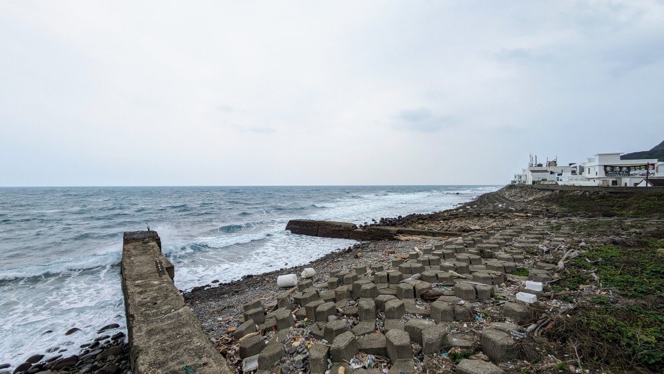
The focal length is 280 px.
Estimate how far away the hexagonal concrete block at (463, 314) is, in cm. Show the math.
Edge pixels: (453, 310), (474, 310)
True size ≈ 25.4 cm
Size in pixels = 474 - 453 = 21 px
Distance = focal length × true size / size in pixels = 280 × 25.4 / 21 = 338.7 cm
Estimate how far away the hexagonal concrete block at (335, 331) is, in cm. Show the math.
Edge pixels: (324, 338), (347, 321)
True size ≈ 34.0 cm
Size in pixels = √((347 - 324)² + (338 - 321)²) = 29 px
Distance = focal length × true size / size in pixels = 280 × 34.0 / 29 = 328.3 cm
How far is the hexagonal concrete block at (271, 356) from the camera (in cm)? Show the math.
Edge pixels: (283, 343), (258, 369)
True size ≈ 39.3 cm
Size in pixels = √((283 - 258)² + (369 - 343)²) = 36 px
Distance = focal length × true size / size in pixels = 280 × 39.3 / 36 = 305.7 cm
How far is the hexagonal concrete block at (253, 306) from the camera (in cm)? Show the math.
Edge pixels: (243, 307), (261, 302)
True size ≈ 32.6 cm
Size in pixels = √((261 - 243)² + (307 - 302)²) = 19 px
Distance = focal length × true size / size in pixels = 280 × 32.6 / 19 = 480.4 cm
